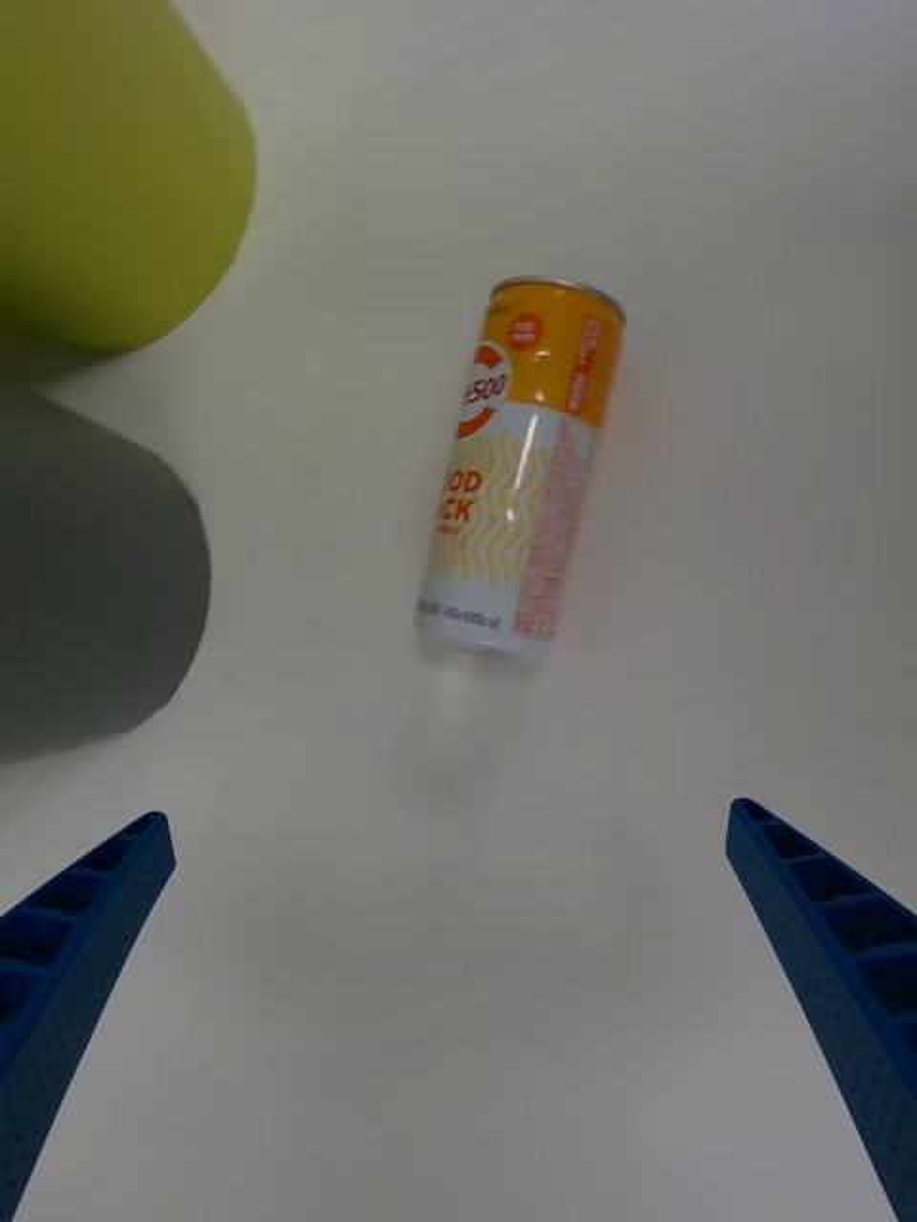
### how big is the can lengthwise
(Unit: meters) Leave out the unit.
0.131

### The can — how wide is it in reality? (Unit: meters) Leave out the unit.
0.050

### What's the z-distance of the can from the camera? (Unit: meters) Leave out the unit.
0.258

